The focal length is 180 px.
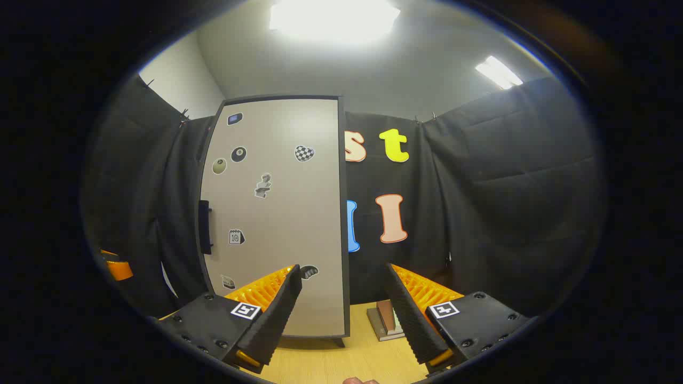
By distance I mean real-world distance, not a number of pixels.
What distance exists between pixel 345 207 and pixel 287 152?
202 mm

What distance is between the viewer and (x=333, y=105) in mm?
418

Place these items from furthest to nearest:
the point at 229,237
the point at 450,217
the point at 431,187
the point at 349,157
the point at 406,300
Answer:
the point at 349,157, the point at 431,187, the point at 450,217, the point at 229,237, the point at 406,300

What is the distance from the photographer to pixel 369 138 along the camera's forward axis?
111.5 cm

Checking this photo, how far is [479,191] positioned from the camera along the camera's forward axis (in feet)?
1.970

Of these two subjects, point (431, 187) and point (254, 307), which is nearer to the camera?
point (254, 307)

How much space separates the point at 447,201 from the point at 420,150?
44.5cm

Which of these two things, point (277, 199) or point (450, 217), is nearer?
point (277, 199)

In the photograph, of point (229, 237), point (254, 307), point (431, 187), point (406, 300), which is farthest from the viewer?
point (431, 187)

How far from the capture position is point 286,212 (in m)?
0.364

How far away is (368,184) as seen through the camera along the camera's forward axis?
1119mm

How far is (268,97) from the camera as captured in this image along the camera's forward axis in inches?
15.76

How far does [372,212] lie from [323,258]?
2.639 feet

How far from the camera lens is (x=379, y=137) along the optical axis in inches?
44.55

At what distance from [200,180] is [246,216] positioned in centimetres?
18.1

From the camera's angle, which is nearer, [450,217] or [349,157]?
[450,217]

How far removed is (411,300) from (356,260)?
3.686ft

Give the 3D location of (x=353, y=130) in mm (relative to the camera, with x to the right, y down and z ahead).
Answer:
(81, -511, 1099)

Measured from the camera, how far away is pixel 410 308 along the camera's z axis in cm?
7.5

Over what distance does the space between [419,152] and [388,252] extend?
773mm

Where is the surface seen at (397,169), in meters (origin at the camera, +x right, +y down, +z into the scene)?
(0.381, -0.206, 1.103)

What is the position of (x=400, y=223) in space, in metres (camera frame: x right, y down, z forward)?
(0.368, 0.198, 1.013)

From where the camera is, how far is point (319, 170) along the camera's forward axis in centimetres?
38.4
